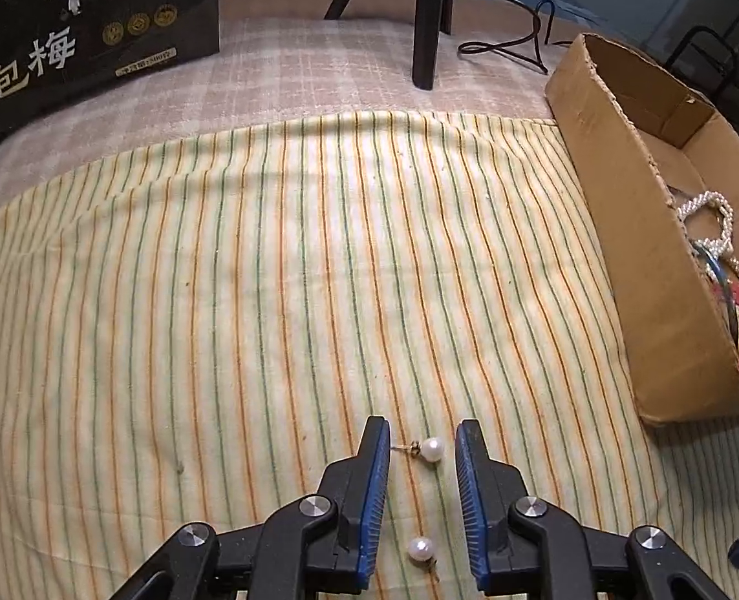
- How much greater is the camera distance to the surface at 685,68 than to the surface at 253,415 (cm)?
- 124.8 cm.
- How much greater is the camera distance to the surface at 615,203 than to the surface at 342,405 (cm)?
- 3.0 cm.
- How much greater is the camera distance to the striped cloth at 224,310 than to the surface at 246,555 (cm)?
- 8.1 cm.
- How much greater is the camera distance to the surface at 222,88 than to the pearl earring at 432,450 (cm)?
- 8.3 cm.
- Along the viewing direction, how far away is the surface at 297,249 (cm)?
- 16.2 cm.
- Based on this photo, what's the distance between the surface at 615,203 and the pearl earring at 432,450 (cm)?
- 14.7 cm.
